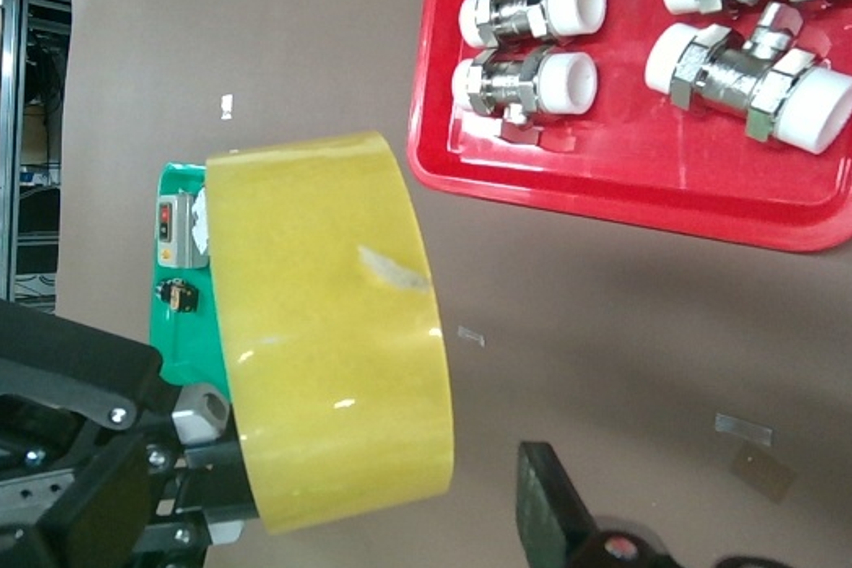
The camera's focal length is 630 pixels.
I need to move sideways to line up with the plain red tray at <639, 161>, and the move is 0.18 m right.
The plain red tray lies ahead of the gripper tips, along the gripper axis, by 0.26 m.
In its own frame, the gripper should go toward the tape at <324, 295> by 0.00 m left and 0.05 m up.
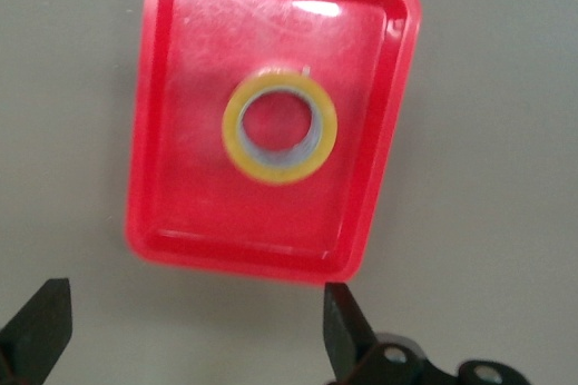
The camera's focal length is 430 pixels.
I need to move sideways to line up with the plain red tray at <225, 16>, and the move is 0.01 m right.
The tape at <287, 166> lies ahead of the gripper tips, along the gripper axis, by 0.27 m.
